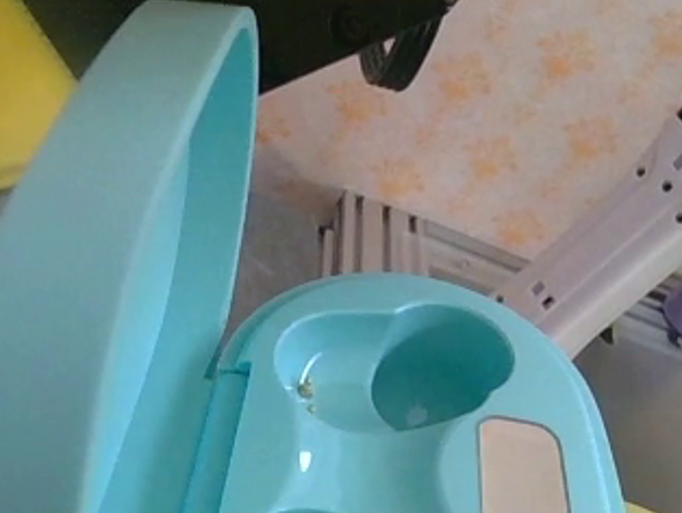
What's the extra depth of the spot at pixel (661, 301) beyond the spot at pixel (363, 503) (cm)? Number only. 88.4
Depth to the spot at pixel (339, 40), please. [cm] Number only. 13.3
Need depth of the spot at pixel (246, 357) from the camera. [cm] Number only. 8.4
